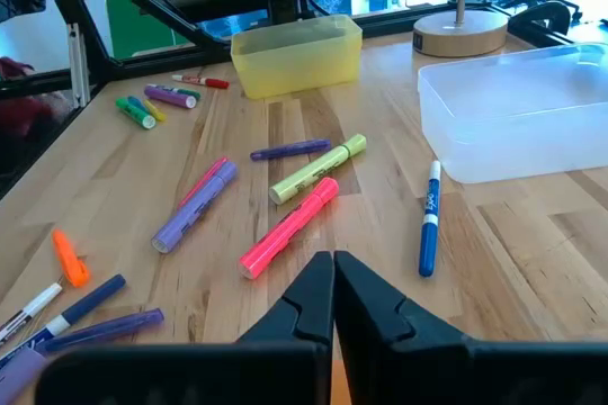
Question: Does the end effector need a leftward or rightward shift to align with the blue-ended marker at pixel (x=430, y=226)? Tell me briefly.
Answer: From what I can see, right.

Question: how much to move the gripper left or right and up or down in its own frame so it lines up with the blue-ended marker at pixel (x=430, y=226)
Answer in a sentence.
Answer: The gripper should go 0.087 m to the right and 0.059 m down.

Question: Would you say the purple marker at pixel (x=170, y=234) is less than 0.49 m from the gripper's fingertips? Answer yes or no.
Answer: Yes.

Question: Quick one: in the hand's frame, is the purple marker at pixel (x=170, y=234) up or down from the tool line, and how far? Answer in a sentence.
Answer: In the gripper frame, the vertical correction needed to align with the purple marker at pixel (x=170, y=234) is 0.078 m down.

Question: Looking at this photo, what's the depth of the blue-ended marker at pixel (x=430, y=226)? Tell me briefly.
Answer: Somewhere near 0.276 m.

